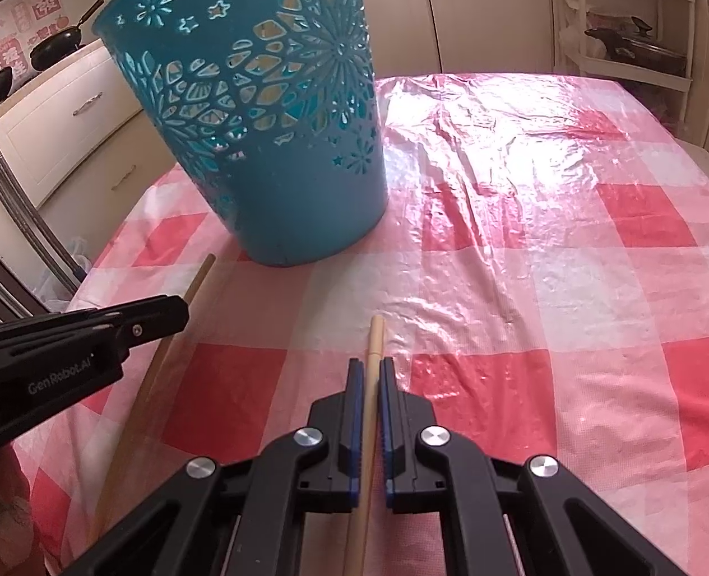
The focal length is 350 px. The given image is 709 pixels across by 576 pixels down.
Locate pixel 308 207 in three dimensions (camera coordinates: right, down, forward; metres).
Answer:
(-0.022, -0.037, 0.157)

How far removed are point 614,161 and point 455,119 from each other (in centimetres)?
13.1

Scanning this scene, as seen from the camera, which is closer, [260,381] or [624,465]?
[624,465]

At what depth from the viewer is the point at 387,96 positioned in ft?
1.017

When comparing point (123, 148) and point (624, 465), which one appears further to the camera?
point (123, 148)

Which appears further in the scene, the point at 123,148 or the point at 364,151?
the point at 123,148

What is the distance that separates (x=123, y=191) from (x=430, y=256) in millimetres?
1334

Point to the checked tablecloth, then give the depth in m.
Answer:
(569, 259), 0.141 m

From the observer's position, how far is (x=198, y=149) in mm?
126

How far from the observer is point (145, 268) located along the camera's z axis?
22.6 cm

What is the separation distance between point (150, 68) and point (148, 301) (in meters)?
0.105

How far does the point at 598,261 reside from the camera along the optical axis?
0.135 metres

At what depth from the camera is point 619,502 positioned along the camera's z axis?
71 millimetres

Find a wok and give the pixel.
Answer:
[56,43]

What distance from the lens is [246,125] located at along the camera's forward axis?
11.7 cm

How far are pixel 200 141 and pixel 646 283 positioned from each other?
8.20 inches

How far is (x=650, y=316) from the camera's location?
109 millimetres

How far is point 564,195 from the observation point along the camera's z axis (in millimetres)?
168

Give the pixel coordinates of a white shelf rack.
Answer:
(631,12)

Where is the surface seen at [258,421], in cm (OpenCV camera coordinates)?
(-4.0, 5.5, 13.1)
